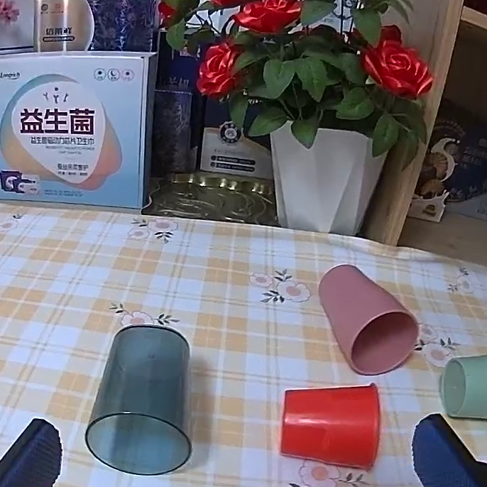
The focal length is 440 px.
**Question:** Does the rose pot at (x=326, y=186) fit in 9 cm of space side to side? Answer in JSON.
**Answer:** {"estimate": false}

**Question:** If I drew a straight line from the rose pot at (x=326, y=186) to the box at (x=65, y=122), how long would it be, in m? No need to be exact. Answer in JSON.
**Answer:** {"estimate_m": 0.38}

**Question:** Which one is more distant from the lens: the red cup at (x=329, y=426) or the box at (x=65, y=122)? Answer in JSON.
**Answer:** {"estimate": "box"}

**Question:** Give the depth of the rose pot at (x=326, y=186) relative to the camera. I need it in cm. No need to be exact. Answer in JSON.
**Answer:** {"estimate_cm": 54}

